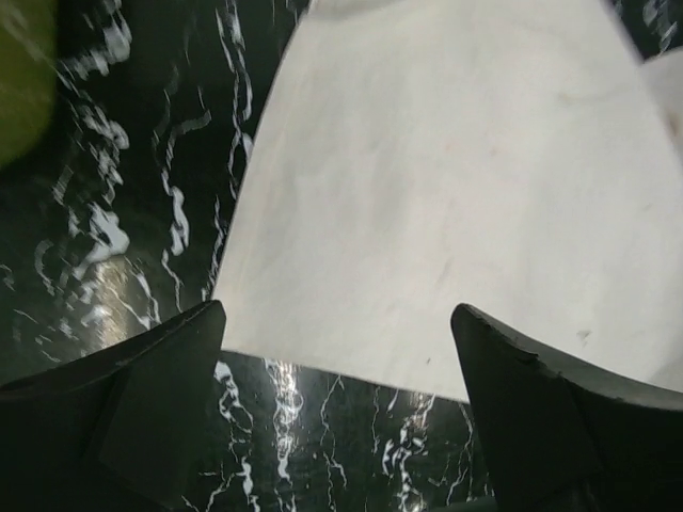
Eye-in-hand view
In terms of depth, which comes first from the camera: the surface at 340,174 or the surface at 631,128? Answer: The surface at 340,174
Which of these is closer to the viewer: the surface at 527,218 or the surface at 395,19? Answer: The surface at 395,19
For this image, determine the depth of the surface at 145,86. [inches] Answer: 12.7 in
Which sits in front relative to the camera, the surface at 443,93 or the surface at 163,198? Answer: The surface at 163,198
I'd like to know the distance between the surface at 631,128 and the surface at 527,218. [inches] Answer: 7.4 in
